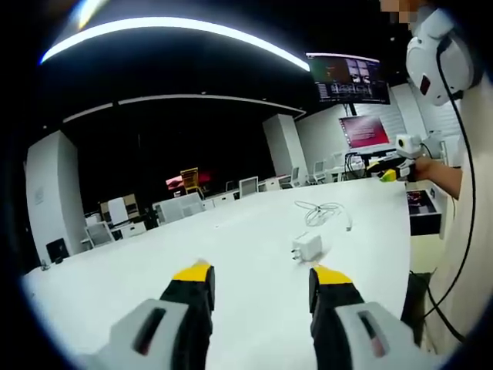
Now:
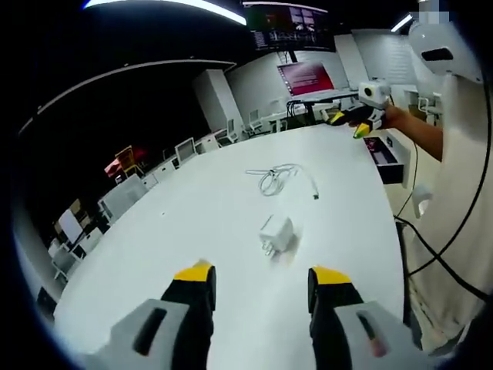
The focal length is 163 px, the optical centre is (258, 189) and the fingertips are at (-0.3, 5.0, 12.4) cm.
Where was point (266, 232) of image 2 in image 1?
[298, 241]
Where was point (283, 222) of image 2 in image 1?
[314, 236]
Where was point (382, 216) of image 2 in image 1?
[400, 252]
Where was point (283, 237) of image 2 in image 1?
[311, 247]
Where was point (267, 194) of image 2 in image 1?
[310, 225]
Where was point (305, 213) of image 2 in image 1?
[336, 239]
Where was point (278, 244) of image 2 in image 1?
[305, 252]
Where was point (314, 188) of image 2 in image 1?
[349, 222]
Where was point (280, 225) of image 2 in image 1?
[310, 237]
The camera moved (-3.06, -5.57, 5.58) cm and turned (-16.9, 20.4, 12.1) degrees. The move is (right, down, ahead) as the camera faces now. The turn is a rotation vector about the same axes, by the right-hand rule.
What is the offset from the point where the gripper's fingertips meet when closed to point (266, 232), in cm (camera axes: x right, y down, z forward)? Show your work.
Match in image 1: (298, 241)
Lens distortion: small
Corrected for the turn = (298, 241) rotated by (16.9, -20.4, -12.1) degrees = (243, 188)
Disparity in y = 188 − 232 = -44 px
Pixels from centre = 188 − 189 = -1 px
Depth = (focal length × move down − pixels from centre × move ahead) ÷ disparity = (163 × (-5.57) − (-1) × 5.58) ÷ (-44) = (-907.91 − (-5.58)) ÷ (-44) = -902.33 ÷ (-44) = 20.5 cm
Right of the camera = (x − centre x) × depth ÷ focal length = (266 − 258) × 20.5 ÷ 163 = 1.0 cm
Down from the camera = (y − centre y) × depth ÷ focal length = (232 − 189) × 20.5 ÷ 163 = 5.4 cm
From the fingertips = (right, down, depth) − fingertips = (1.0, 5.4, 20.5) − (-0.3, 5.0, 12.4) = (1.3, 0.4, 8.1) cm
Between the fingers? no
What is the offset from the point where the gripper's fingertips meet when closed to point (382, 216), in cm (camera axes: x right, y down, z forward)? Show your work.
Match in image 1: (400, 252)
Lens distortion: too large to triangulate
Depth by eye ≈ 18.3 cm
Right of the camera ≈ 17.9 cm
Down from the camera ≈ 3.9 cm
From the fingertips = (right, down, depth) − fingertips = (17.9, 3.9, 18.3) − (-0.3, 5.0, 12.4) = (18.2, -1.1, 5.9) cm
Between the fingers? no
